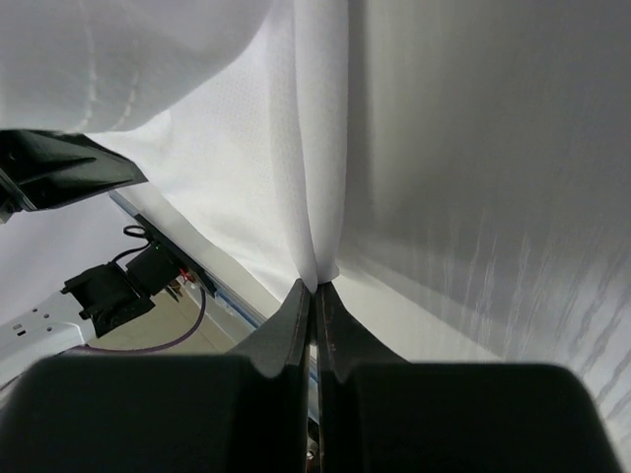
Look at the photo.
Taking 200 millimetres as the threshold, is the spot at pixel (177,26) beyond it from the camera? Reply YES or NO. NO
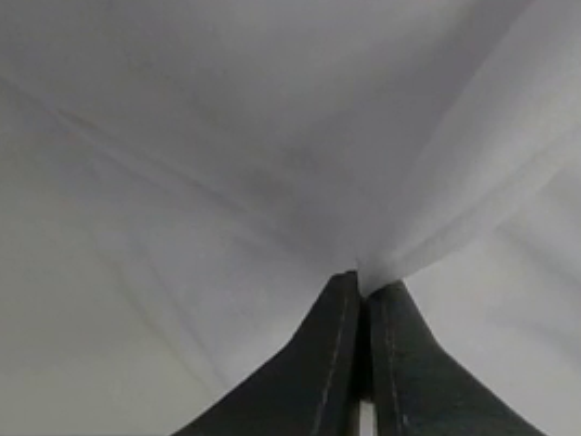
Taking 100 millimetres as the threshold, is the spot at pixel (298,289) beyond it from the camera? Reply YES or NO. YES
